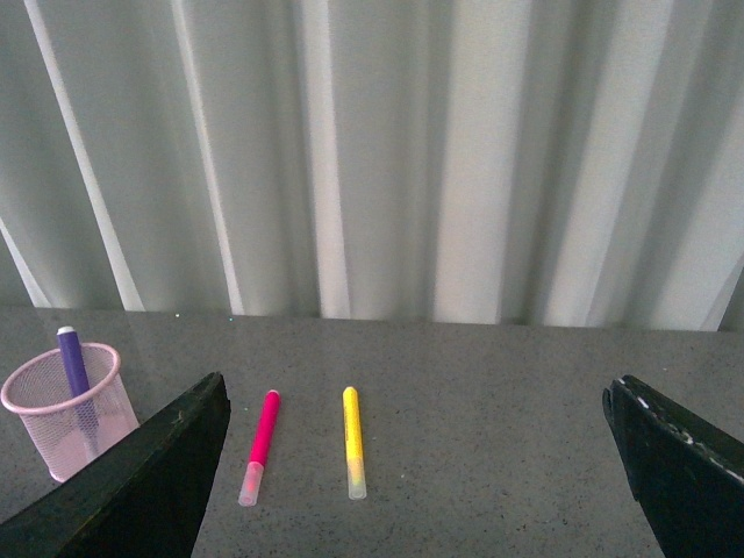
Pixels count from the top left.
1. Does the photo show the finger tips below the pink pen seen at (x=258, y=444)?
No
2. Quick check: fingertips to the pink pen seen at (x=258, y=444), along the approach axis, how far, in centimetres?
23.2 cm
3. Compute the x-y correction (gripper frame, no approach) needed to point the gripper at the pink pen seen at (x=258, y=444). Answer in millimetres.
Left 119 mm, down 287 mm
